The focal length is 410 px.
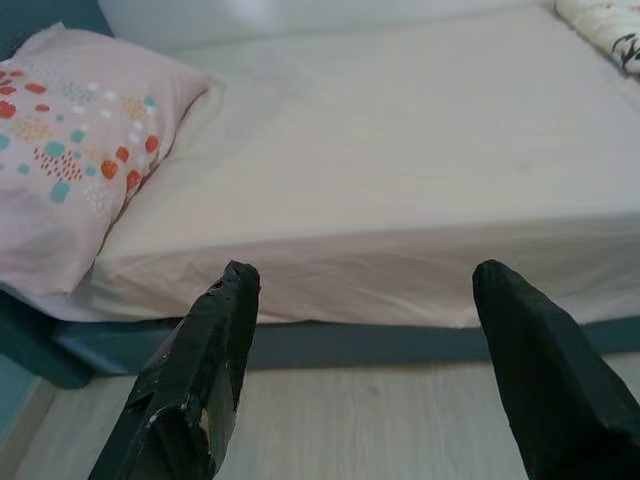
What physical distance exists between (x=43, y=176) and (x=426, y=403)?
81.1cm

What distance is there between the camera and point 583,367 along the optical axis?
0.066 meters

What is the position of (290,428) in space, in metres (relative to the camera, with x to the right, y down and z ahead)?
(-0.066, 0.394, 0.844)

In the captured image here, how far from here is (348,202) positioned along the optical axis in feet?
2.181

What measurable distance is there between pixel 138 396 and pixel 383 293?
25.10 inches

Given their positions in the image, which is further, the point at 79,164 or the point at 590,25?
the point at 590,25

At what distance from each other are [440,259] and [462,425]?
38.4cm

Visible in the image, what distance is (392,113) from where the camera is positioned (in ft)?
2.730

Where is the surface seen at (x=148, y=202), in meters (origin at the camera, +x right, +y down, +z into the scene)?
(-0.317, -0.067, 0.742)

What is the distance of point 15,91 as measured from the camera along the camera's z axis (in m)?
0.690

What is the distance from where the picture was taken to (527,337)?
7.9 centimetres

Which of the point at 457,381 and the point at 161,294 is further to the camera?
the point at 457,381

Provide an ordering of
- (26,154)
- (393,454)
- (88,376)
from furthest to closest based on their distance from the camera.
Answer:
(88,376) > (393,454) > (26,154)

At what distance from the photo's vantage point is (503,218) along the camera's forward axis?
603 millimetres

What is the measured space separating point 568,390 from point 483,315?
0.121 feet

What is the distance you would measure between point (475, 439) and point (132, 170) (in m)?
0.823

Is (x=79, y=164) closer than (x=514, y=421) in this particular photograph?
No

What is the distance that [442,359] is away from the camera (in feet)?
2.897

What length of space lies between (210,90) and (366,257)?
65.1 cm

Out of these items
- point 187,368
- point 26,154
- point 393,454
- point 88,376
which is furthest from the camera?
point 88,376

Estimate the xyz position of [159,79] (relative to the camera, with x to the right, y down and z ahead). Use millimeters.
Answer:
(-350, -345, 872)

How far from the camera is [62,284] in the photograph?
2.119 feet

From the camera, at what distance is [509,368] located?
0.086 meters
